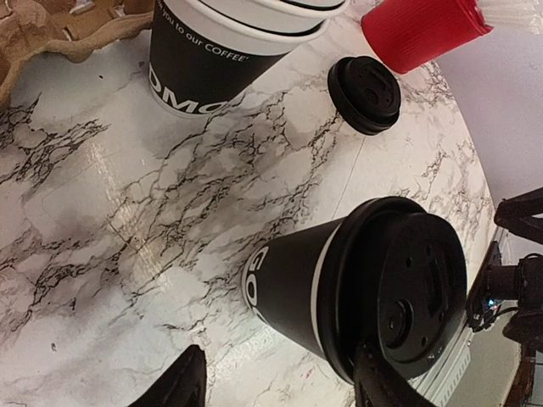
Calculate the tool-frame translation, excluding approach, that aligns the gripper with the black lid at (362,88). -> 8.2 cm to the right / 8.8 cm up.
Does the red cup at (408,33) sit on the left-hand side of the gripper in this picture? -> Nope.
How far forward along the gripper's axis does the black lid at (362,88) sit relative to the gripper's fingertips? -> 21.8 cm.
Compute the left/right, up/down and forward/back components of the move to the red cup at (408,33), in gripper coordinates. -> 16.1 cm to the right / 16.6 cm up / 28.5 cm forward.
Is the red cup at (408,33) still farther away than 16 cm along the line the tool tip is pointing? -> Yep.
